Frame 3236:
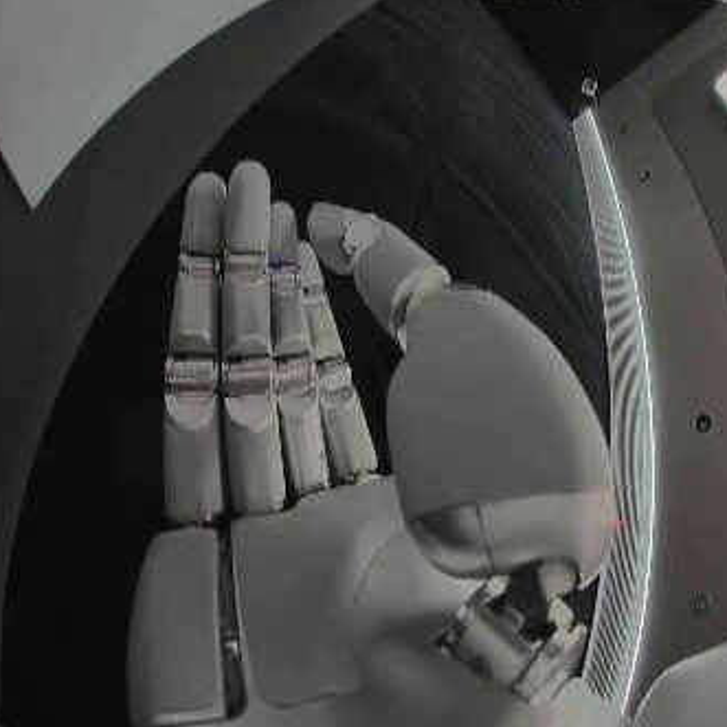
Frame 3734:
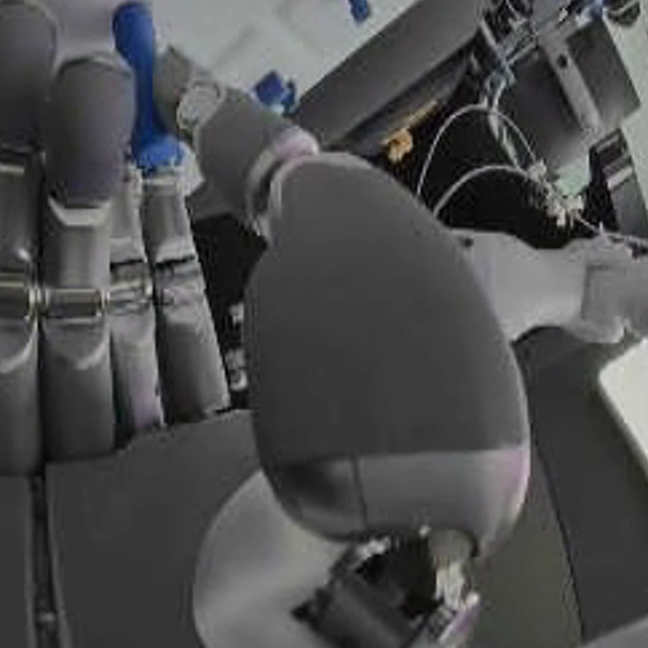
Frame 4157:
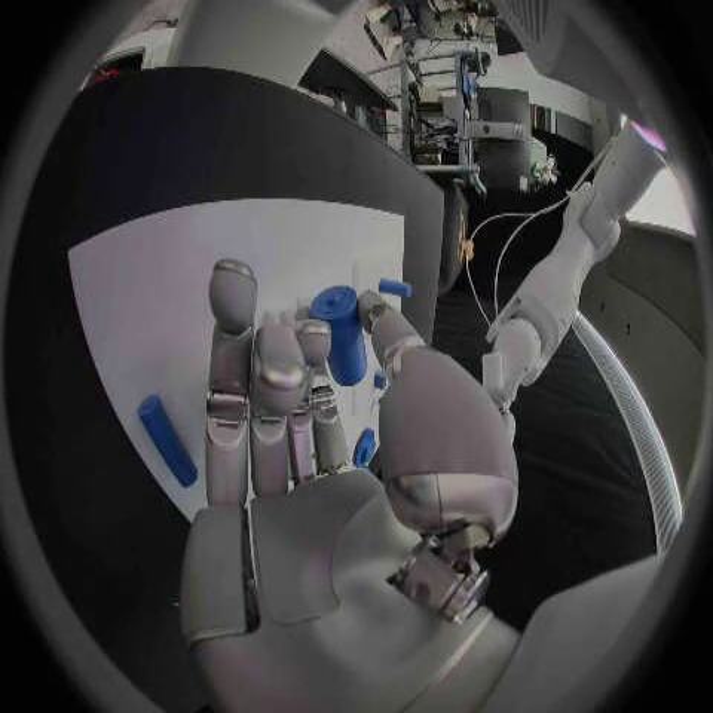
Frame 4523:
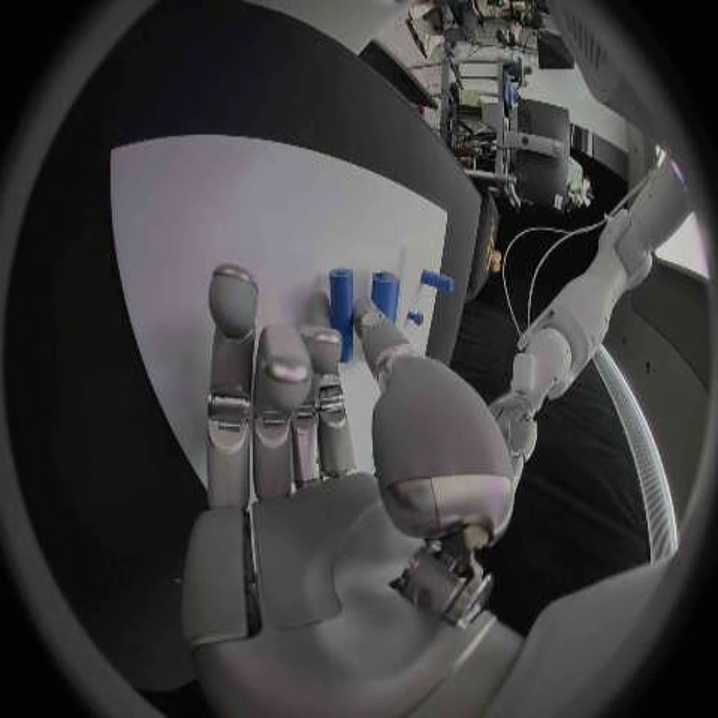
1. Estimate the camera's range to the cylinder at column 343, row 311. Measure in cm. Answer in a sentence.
From the lens, the cylinder at column 343, row 311 is about 14.0 cm away.
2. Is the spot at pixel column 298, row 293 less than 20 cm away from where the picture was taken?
Yes
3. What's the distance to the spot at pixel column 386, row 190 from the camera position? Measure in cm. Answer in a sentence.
The depth of the spot at pixel column 386, row 190 is 16.7 cm.
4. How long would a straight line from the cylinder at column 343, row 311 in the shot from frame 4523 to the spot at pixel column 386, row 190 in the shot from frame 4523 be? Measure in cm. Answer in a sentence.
The straight-line distance between the cylinder at column 343, row 311 in the shot from frame 4523 and the spot at pixel column 386, row 190 in the shot from frame 4523 is 11.3 cm.
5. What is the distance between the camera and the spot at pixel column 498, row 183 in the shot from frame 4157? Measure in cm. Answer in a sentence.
The depth at the spot at pixel column 498, row 183 in the shot from frame 4157 is 86.7 cm.
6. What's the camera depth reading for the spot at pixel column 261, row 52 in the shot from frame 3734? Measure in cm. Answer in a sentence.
The distance from the camera to the spot at pixel column 261, row 52 in the shot from frame 3734 is 21.4 cm.
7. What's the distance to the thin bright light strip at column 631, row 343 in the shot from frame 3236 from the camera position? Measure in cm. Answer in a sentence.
Along the camera's viewing axis, the thin bright light strip at column 631, row 343 in the shot from frame 3236 is 142.3 cm out.
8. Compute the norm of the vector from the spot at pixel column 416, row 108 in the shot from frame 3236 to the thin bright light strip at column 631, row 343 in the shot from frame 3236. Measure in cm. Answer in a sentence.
The distance separating the spot at pixel column 416, row 108 in the shot from frame 3236 and the thin bright light strip at column 631, row 343 in the shot from frame 3236 is roughly 175.1 cm.
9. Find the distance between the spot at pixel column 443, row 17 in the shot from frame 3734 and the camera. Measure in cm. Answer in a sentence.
From where the picture was taken, the spot at pixel column 443, row 17 in the shot from frame 3734 is about 40.0 cm away.
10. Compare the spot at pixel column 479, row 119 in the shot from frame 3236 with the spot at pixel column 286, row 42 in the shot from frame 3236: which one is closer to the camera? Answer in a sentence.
Comparing the spot at pixel column 479, row 119 in the shot from frame 3236 and the spot at pixel column 286, row 42 in the shot from frame 3236, the smaller distance from the camera belongs to the spot at pixel column 286, row 42 in the shot from frame 3236.
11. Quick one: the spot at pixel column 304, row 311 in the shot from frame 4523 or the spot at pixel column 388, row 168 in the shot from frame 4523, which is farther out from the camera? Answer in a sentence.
Seen from the camera, of the spot at pixel column 388, row 168 in the shot from frame 4523 and the spot at pixel column 304, row 311 in the shot from frame 4523 the further one is the spot at pixel column 388, row 168 in the shot from frame 4523.
